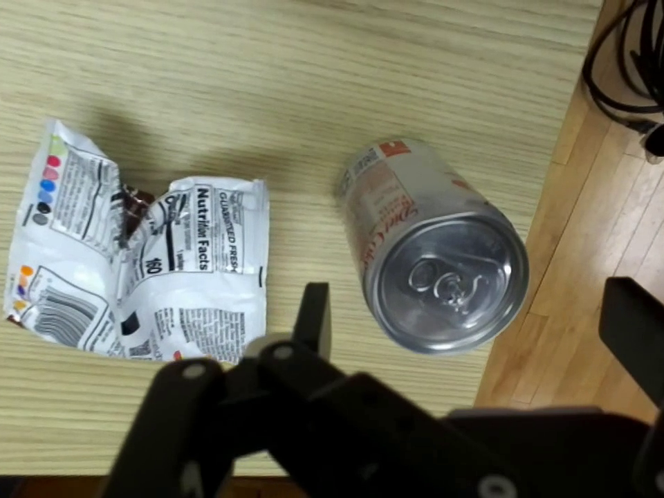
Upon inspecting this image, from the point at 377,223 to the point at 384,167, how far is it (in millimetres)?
40

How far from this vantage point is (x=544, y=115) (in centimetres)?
25.0

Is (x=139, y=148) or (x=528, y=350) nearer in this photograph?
(x=139, y=148)

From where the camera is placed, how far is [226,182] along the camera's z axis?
0.213 m

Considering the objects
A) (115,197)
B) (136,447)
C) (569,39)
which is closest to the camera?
(136,447)

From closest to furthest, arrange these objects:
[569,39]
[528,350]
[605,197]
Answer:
[569,39] < [605,197] < [528,350]

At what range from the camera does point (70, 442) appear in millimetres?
308

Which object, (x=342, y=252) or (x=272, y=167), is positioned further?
(x=342, y=252)

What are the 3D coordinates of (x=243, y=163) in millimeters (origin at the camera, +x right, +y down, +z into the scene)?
(-43, -41, 248)

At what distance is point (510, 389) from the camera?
1262 millimetres

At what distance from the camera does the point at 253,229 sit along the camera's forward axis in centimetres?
22.6

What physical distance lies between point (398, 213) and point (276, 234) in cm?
11.3

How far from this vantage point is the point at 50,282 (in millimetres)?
244

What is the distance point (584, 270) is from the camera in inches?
44.57

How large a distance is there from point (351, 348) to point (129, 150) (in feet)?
0.521

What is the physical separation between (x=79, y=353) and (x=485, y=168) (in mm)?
239

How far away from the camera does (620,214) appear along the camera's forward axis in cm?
108.2

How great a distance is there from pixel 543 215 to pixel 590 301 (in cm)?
27.5

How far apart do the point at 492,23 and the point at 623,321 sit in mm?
157

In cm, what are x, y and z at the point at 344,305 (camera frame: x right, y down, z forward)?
(0.8, 3.2, 28.6)

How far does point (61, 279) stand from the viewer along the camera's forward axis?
24.3 centimetres

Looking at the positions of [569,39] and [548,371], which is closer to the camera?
[569,39]

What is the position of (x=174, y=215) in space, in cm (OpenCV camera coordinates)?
(-6.6, -1.4, 21.8)
